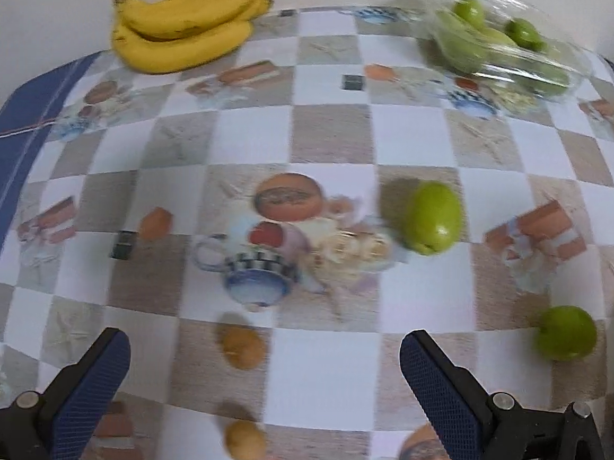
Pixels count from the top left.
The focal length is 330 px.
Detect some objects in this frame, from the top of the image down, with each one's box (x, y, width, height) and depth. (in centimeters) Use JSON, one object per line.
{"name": "green fruit", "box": [433, 10, 55, 65], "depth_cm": 22.2}
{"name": "green fruit", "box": [478, 26, 38, 21], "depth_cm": 22.3}
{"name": "green fruit", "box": [402, 181, 61, 74], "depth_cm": 17.2}
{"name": "small brown round fruit", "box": [222, 326, 44, 44], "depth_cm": 17.8}

